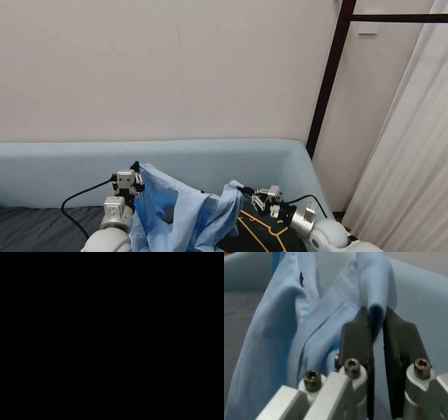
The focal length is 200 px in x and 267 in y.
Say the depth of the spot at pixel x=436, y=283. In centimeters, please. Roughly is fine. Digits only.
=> 56
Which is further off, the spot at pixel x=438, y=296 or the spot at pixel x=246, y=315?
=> spot at pixel x=246, y=315
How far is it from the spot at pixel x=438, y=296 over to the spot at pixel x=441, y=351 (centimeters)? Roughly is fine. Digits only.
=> 12
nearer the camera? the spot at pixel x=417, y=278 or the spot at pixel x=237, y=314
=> spot at pixel x=417, y=278
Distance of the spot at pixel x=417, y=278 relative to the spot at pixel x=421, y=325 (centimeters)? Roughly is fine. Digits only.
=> 12
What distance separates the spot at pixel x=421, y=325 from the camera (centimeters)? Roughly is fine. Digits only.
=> 58
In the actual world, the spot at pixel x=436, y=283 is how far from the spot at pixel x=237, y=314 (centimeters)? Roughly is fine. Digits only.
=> 99
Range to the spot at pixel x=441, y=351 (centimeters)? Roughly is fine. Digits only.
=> 52
